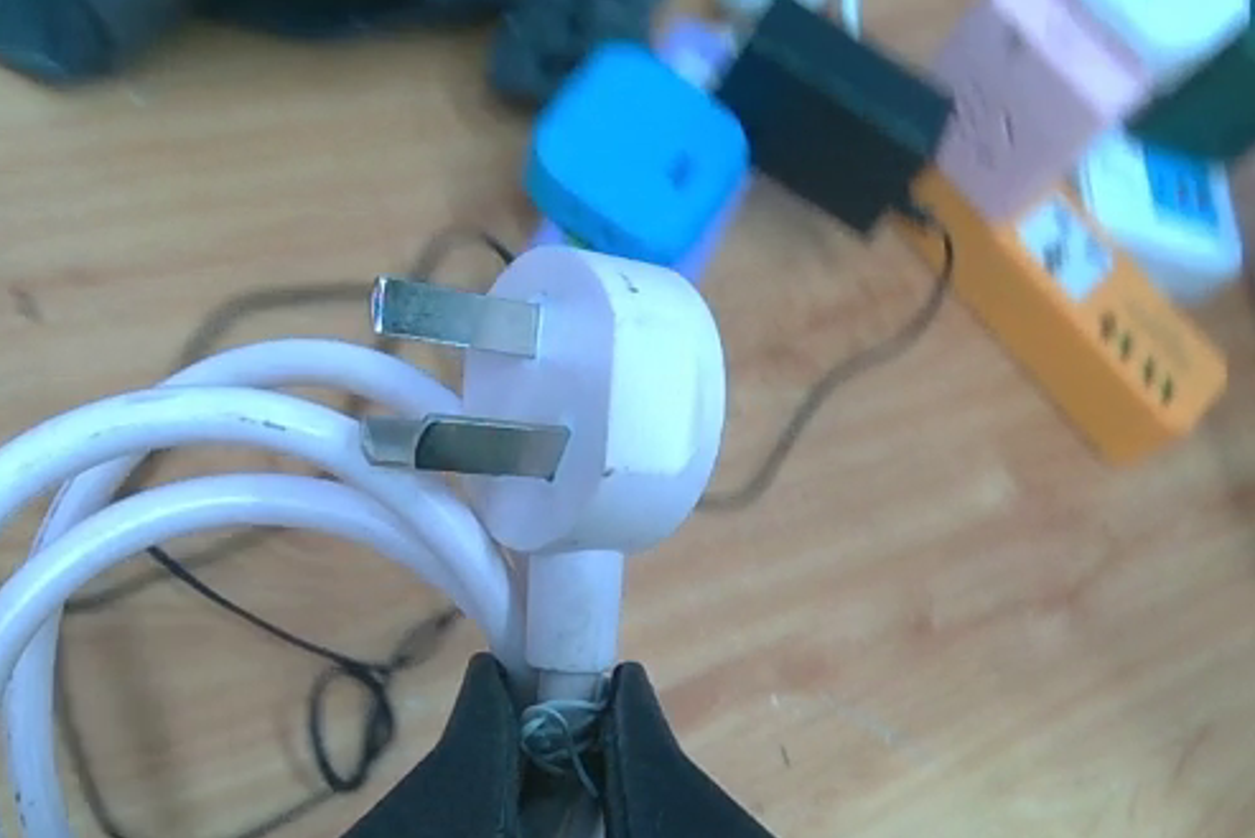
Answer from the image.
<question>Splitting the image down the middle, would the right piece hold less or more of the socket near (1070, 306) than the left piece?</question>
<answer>More</answer>
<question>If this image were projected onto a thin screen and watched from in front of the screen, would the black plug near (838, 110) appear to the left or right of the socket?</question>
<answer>Left</answer>
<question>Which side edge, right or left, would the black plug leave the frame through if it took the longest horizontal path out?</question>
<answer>Left</answer>
